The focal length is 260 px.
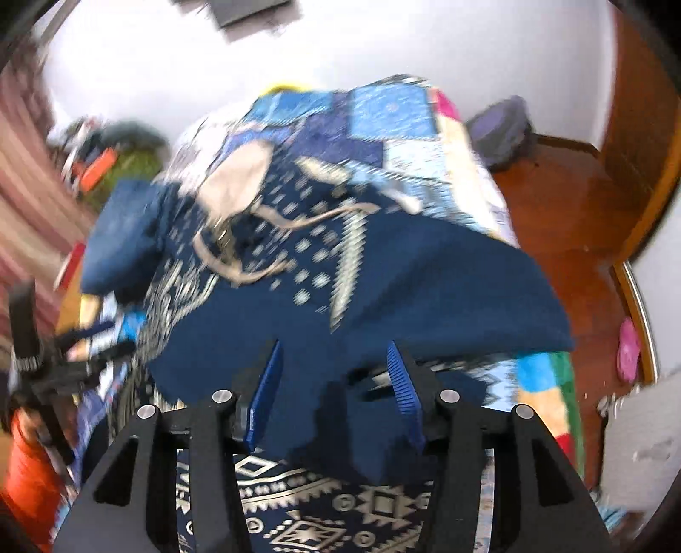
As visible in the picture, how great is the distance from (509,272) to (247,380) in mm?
234

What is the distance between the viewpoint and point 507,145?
0.933 m

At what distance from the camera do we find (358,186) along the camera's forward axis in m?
0.260

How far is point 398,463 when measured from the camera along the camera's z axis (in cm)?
12.6

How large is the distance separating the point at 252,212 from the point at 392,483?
300mm

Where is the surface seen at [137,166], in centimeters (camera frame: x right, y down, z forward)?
(-124.1, -73.5, 120.9)

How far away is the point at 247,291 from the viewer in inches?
10.48

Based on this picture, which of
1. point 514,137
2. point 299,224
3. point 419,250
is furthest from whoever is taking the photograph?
point 514,137

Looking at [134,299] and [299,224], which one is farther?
[134,299]

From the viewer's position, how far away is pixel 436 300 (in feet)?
0.617

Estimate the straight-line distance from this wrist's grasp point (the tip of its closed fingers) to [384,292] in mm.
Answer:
76

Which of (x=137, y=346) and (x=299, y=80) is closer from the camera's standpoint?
(x=137, y=346)

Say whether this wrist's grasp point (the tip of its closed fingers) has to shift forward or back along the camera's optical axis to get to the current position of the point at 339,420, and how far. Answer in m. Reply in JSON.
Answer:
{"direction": "forward", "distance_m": 0.021}

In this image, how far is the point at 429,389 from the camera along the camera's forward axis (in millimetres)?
77

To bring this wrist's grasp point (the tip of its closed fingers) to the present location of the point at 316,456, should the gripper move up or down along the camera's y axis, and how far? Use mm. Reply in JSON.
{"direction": "down", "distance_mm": 68}

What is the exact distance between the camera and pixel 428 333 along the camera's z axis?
7.02 inches

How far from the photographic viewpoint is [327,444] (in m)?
0.139

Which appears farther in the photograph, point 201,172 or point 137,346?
point 201,172

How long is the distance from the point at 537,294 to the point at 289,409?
9.65 inches

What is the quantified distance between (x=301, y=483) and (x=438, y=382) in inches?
4.19

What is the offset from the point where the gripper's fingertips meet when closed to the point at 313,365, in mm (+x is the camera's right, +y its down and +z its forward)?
(-15, 23, 52)

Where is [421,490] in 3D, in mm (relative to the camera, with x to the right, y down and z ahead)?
(53, 124, 113)

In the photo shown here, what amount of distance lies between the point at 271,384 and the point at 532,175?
155.2 cm

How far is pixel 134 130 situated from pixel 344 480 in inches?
72.06

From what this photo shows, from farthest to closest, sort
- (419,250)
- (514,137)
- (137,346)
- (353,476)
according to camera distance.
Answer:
(514,137), (137,346), (419,250), (353,476)

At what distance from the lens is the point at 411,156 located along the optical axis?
45.8cm

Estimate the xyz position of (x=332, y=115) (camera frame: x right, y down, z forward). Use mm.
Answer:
(1, -392, 529)
